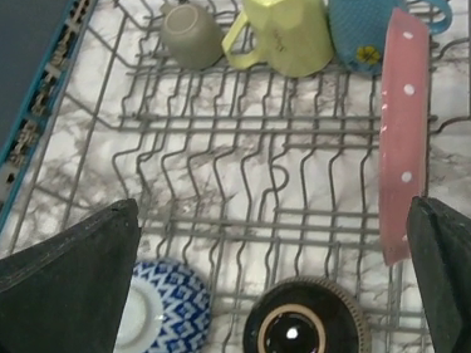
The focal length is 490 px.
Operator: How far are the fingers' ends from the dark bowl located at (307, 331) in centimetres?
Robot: 26
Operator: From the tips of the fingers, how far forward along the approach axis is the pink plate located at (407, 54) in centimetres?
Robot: 16
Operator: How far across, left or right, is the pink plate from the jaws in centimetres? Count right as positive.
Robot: 8
